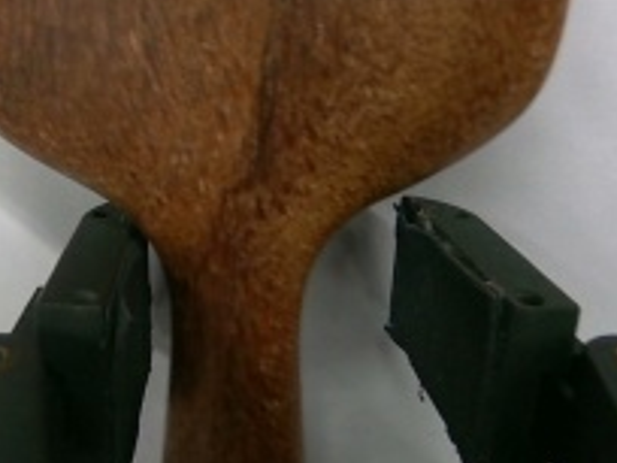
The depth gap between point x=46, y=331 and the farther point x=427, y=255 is 2 cm.
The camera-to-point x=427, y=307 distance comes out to 8 cm.
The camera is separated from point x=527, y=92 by 7 cm.
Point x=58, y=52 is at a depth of 6 cm.
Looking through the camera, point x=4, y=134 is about 7 cm away.
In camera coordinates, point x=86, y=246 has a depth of 8 cm.
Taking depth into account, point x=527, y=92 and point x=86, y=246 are 5 cm apart.
